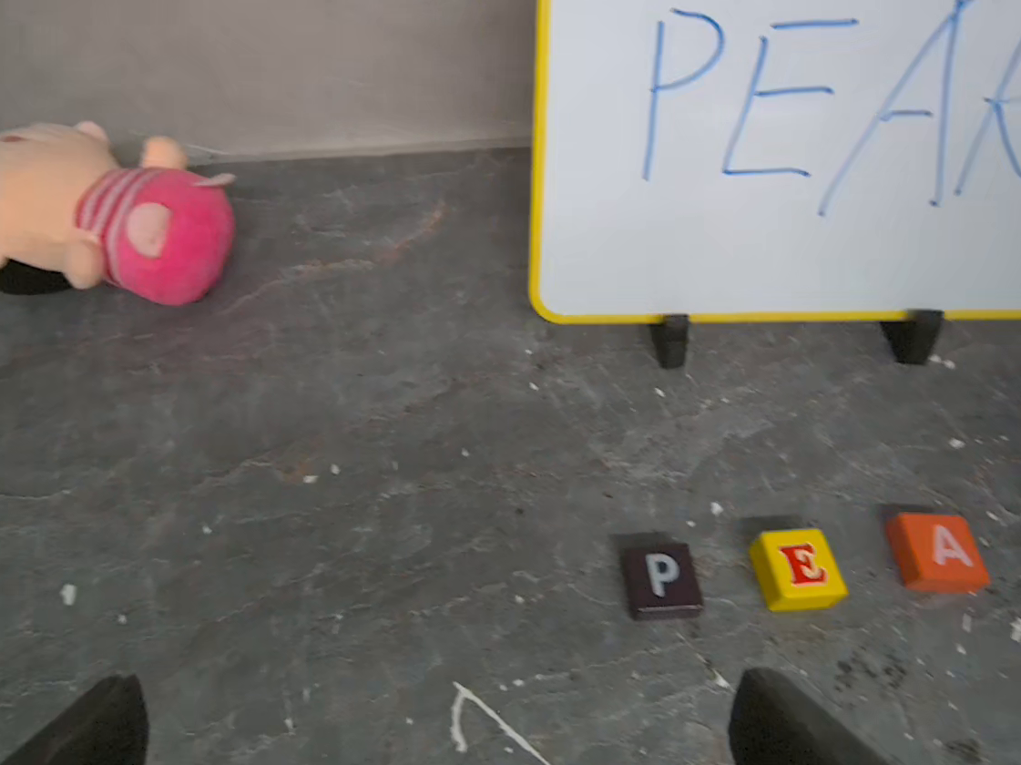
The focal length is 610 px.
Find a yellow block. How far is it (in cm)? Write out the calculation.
Location: (791, 554)
Endpoints: (759, 582), (833, 557)
Apparent size = sqrt((833 - 759)^2 + (582 - 557)^2) = 78 px
Actual size ≈ 3.4 cm
Depth = focal length * actual size / apparent size = 610 * 3.4 / 78 = 26.6 cm
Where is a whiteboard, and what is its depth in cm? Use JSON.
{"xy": [863, 53], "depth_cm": 28.9}
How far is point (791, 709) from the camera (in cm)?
8.3
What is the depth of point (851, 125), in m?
0.30
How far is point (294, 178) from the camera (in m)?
0.48
